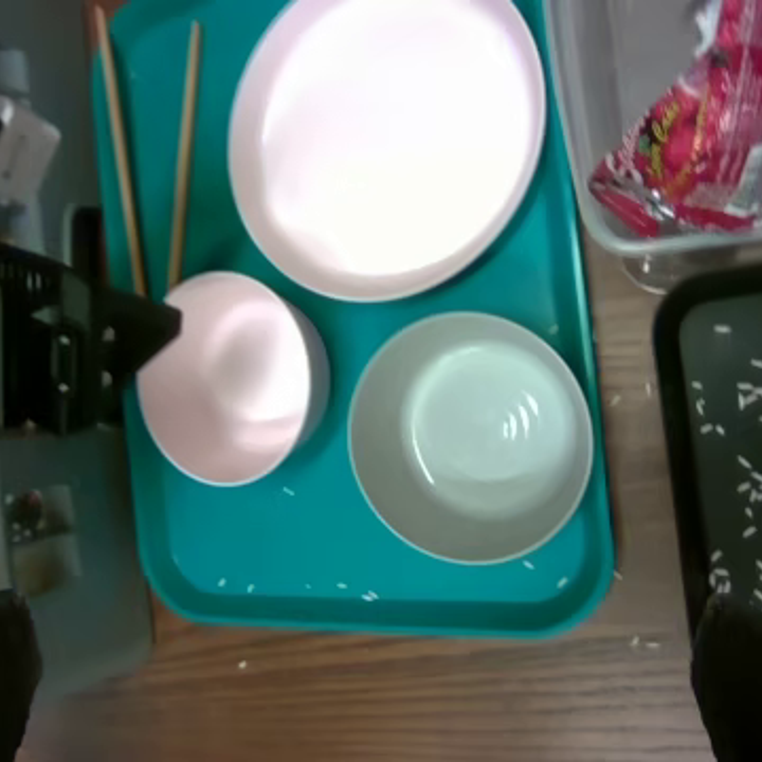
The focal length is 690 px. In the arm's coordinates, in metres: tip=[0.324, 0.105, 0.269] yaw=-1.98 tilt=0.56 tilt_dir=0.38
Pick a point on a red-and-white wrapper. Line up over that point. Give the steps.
Red-and-white wrapper: pixel (680, 180)
Where the gripper would land: (585, 432)
Offset right in the picture ~ 0.039 m
Offset up in the picture ~ 0.100 m
Picture right, in the arm's axes = (cos(yaw), sin(yaw)) = (cos(-1.98), sin(-1.98)) = (-0.398, -0.917)
Picture up, in the arm's axes = (-sin(yaw), cos(yaw)) = (0.917, -0.398)
Move = offset right * picture right + offset up * picture up = 0.039 * (-0.398, -0.917) + 0.100 * (0.917, -0.398) = (0.076, -0.076) m
New position = tip + move = (0.324, 0.105) + (0.076, -0.076) = (0.400, 0.029) m
Length of the move = sqrt(0.076**2 + (-0.076)**2) = 0.107 m
Lined up already (within 0.02 m)? 0.107 >= 0.02, so no
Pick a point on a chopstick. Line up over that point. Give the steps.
Chopstick: pixel (130, 231)
Where the gripper would land: (585, 432)
Offset right in the picture ~ -0.295 m
Offset up in the picture ~ 0.116 m
Picture right, in the arm's axes = (cos(yaw), sin(yaw)) = (cos(-1.98), sin(-1.98)) = (-0.398, -0.917)
Picture up, in the arm's axes = (-sin(yaw), cos(yaw)) = (0.917, -0.398)
Move = offset right * picture right + offset up * picture up = -0.295 * (-0.398, -0.917) + 0.116 * (0.917, -0.398) = (0.224, 0.224) m
New position = tip + move = (0.324, 0.105) + (0.224, 0.224) = (0.548, 0.329) m
Length of the move = sqrt(0.224**2 + 0.224**2) = 0.317 m
Lined up already (within 0.02 m)? 0.317 >= 0.02, so no
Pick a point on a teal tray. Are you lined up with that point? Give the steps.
Teal tray: pixel (271, 551)
Where the gripper would land: (585, 432)
Offset right in the picture ~ -0.188 m
Offset up in the picture ~ -0.087 m
Picture right, in the arm's axes = (cos(yaw), sin(yaw)) = (cos(-1.98), sin(-1.98)) = (-0.398, -0.917)
Picture up, in the arm's axes = (-sin(yaw), cos(yaw)) = (0.917, -0.398)
Move = offset right * picture right + offset up * picture up = -0.188 * (-0.398, -0.917) + (-0.087) * (0.917, -0.398) = (-0.005, 0.207) m
New position = tip + move = (0.324, 0.105) + (-0.005, 0.207) = (0.319, 0.312) m
Length of the move = sqrt((-0.005)**2 + 0.207**2) = 0.207 m
Lined up (within 0.02 m)? 0.207 >= 0.02, so no
